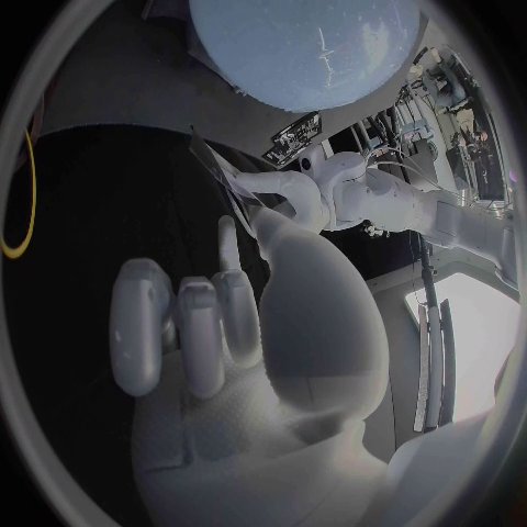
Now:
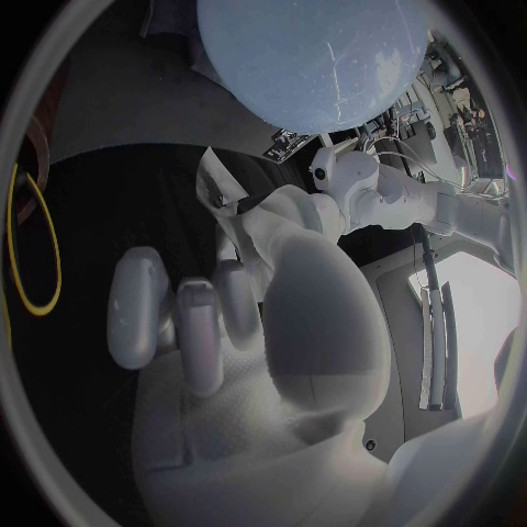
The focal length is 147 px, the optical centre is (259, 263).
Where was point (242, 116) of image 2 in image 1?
[239, 111]
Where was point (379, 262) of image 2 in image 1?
[376, 280]
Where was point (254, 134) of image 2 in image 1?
[252, 132]
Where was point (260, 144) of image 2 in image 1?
[259, 144]
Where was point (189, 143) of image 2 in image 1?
[185, 131]
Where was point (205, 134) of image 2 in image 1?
[202, 124]
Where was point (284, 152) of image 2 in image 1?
[284, 156]
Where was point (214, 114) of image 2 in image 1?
[211, 105]
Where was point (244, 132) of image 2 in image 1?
[242, 128]
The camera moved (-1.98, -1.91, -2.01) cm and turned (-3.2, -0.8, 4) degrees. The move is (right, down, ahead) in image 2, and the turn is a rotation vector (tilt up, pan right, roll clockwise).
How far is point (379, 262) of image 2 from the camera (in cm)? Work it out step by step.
In image 1: (376, 280)
Lens distortion: too large to triangulate
Depth by eye: about 227.5 cm
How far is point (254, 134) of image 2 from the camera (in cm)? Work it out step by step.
In image 1: (252, 132)
Lens distortion: too large to triangulate
Depth by eye: about 34.4 cm
